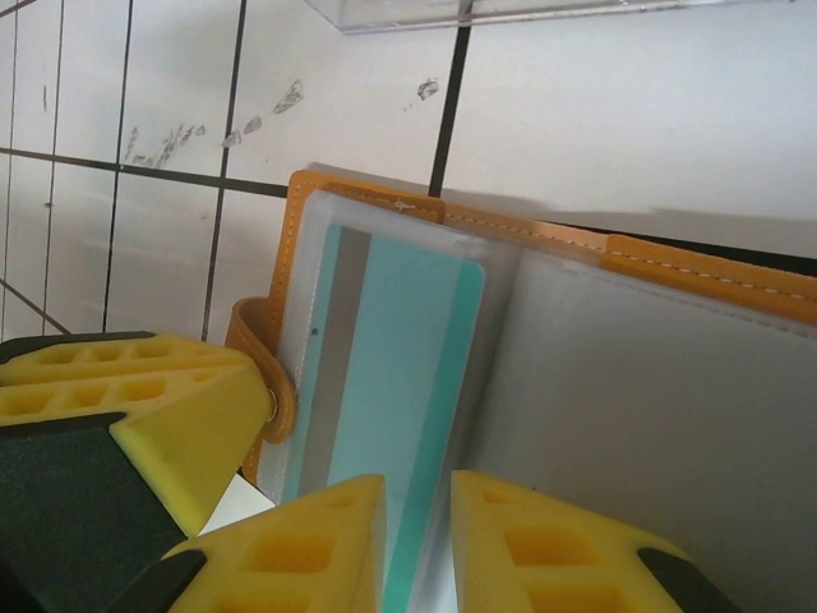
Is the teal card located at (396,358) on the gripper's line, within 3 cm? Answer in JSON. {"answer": true}
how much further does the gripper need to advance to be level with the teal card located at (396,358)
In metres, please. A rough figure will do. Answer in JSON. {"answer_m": 0.03}
